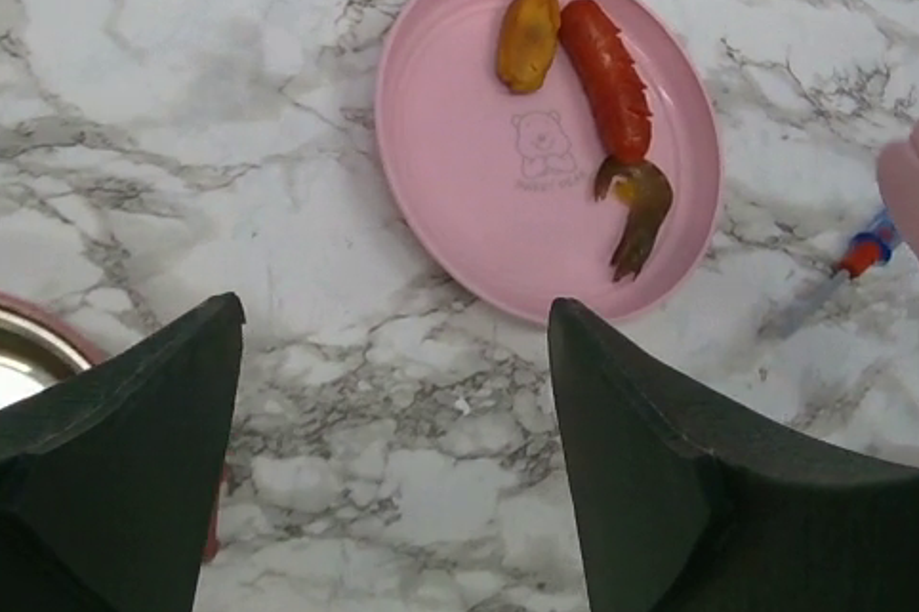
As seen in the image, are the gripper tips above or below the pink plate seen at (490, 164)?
Below.
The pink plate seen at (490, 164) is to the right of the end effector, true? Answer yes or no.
Yes.
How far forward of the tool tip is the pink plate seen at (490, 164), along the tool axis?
7.4 inches.
